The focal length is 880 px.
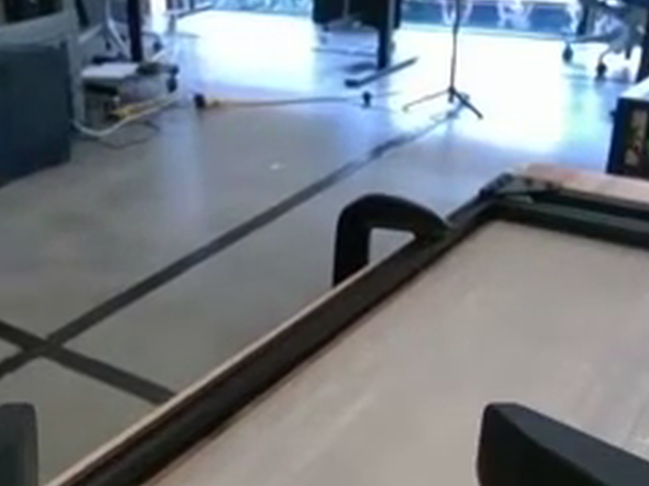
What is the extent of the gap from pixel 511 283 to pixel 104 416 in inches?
56.09

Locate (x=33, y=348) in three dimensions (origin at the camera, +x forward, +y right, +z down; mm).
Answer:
(2233, -768, 279)

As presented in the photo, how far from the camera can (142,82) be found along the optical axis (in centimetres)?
434.7

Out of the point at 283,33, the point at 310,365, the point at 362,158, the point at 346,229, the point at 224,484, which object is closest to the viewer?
the point at 224,484

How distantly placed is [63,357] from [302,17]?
3137 millimetres

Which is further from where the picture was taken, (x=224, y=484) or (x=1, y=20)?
(x=1, y=20)

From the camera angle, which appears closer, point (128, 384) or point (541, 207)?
point (541, 207)

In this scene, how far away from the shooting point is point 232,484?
486mm

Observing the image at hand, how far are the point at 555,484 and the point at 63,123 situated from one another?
3.69m

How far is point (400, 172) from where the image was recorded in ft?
10.98

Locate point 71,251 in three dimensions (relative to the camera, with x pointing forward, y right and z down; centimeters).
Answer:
(281.6, -83.3, 2.5)

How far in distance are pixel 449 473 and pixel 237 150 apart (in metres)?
3.31

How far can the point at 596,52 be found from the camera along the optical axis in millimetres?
4608

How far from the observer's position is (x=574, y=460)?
0.09 metres

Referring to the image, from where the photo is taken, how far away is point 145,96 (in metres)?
4.39

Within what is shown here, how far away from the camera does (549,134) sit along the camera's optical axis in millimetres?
3719

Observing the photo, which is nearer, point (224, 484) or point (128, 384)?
point (224, 484)

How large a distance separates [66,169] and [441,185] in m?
1.52

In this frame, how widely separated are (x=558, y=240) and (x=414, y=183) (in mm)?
2432

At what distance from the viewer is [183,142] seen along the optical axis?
3.88 m

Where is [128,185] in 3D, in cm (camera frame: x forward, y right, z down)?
(337.9, -76.6, -22.3)

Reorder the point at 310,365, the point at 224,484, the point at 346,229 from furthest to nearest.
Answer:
the point at 346,229 → the point at 310,365 → the point at 224,484

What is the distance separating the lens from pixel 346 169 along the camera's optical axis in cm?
346.2
